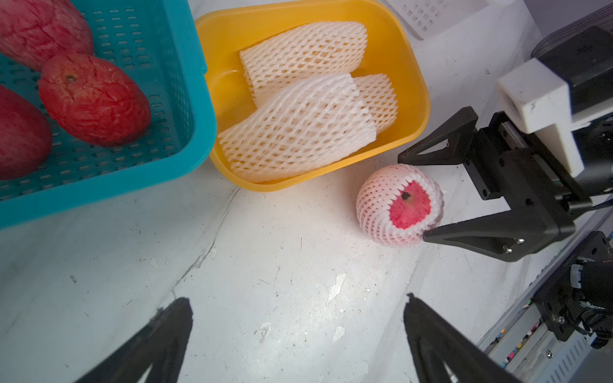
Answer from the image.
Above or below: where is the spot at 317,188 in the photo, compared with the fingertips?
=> above
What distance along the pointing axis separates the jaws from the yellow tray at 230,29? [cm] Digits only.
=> 18.9
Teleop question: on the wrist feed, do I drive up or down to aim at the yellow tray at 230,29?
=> up
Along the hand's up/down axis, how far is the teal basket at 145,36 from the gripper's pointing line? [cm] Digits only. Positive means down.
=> -12.2
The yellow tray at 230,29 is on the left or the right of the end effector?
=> left
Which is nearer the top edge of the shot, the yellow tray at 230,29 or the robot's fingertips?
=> the yellow tray at 230,29
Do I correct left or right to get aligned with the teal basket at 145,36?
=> left
